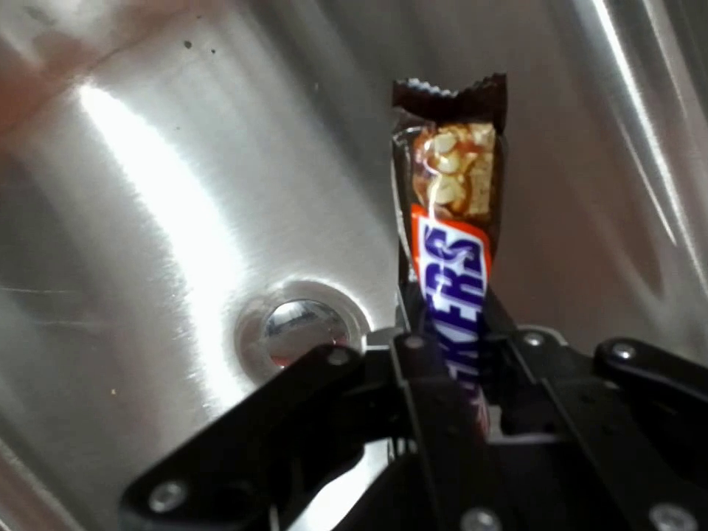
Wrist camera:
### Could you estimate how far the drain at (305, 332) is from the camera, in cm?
Somewhere near 26.2 cm.

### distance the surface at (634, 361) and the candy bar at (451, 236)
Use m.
They're about 0.051 m apart.

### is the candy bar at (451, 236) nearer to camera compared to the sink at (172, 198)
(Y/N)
Y

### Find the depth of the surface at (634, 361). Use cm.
The surface at (634, 361) sits about 11.5 cm away.

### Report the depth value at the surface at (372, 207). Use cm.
It's about 23.6 cm away.

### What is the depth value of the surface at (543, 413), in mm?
The surface at (543, 413) sits about 103 mm away.

